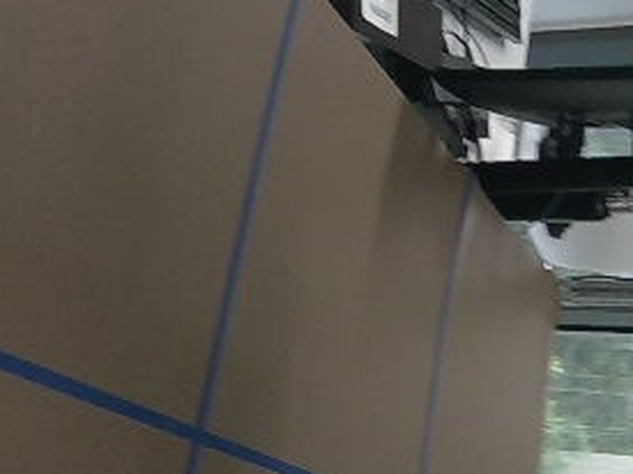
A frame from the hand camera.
Query: Using depth, how far is the spot at x=102, y=424 from the spot at x=196, y=318? [inches] No need to be exact. Leave out the unit.
Result: 4
Query: Please report the distance between the lens and the spot at x=84, y=219. [inches] No need to be exact. Leave out the unit.
Result: 26
Query: Please tell me the depth of the spot at x=196, y=318 as seen from the camera. [inches] No need to be exact. Leave out the unit.
Result: 30
Query: Taking the spot at x=171, y=51 as the reference, how far behind it is the spot at x=456, y=176 in depth? [inches] No need to be exact. Leave out the unit.
Result: 15
Query: Find the distance between the spot at x=489, y=465 and the camera. [inches] No need to be exact. Leave out the unit.
Result: 46
